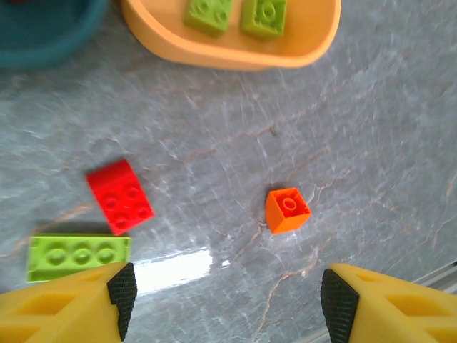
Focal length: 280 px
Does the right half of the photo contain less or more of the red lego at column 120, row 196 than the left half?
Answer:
less
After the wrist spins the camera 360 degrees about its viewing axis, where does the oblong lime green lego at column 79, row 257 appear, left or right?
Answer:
left
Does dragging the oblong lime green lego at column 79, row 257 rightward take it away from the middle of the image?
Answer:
no
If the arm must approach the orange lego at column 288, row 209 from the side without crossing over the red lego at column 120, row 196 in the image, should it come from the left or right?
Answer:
right
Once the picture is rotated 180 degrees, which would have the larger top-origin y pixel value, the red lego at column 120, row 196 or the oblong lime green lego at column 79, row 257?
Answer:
the red lego
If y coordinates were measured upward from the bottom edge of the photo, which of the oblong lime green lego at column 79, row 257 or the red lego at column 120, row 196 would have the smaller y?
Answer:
the oblong lime green lego
